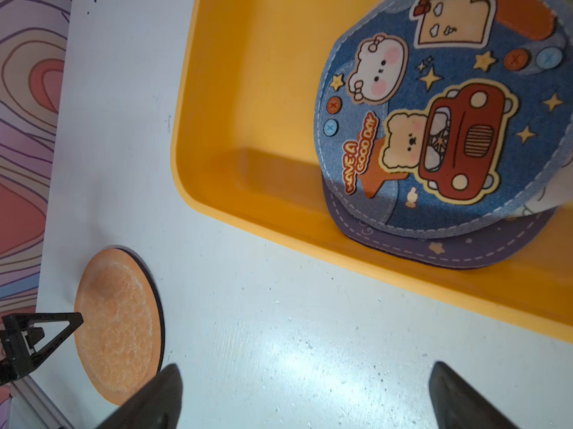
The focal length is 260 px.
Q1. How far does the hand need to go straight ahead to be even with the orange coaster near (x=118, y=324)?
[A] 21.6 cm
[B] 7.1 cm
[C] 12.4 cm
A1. A

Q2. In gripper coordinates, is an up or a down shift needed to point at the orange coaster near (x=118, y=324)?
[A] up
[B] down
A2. B

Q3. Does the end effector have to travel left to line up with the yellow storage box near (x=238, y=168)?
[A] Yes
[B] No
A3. A

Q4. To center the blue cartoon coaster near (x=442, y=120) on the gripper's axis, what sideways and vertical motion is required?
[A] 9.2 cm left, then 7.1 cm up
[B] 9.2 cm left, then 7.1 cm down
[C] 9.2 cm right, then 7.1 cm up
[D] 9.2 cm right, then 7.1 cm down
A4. C

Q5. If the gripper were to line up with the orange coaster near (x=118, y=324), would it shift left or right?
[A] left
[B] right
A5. A

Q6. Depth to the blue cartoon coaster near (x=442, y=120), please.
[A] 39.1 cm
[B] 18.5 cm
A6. B

